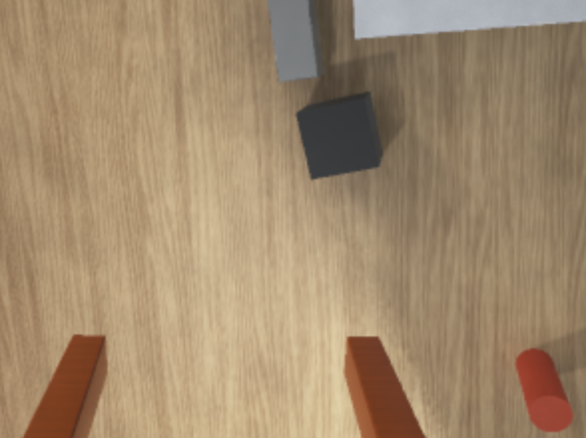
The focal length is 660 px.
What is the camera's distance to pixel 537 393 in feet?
1.381

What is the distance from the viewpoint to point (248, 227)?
484 millimetres

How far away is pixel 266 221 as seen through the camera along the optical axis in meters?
0.480

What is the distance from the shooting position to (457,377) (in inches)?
19.16

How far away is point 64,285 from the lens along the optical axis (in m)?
0.528

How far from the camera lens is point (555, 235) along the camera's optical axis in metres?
0.446

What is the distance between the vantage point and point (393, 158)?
45.0 centimetres

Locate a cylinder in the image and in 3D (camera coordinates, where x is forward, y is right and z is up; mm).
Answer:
[543, 391], at (420, 149, -102)

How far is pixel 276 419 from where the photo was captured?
0.524 m

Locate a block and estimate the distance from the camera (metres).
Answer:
(339, 136), 0.409 metres

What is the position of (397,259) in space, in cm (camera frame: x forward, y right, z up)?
(47.0, 7.1, -2.8)
